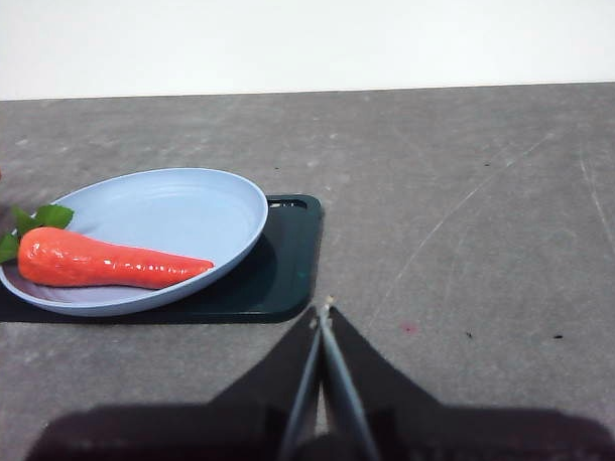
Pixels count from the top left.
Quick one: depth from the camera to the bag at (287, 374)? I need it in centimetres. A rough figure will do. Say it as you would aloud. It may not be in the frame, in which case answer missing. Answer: missing
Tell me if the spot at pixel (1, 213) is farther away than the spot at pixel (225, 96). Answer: No
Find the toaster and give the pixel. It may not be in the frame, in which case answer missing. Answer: missing
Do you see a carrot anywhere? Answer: Yes
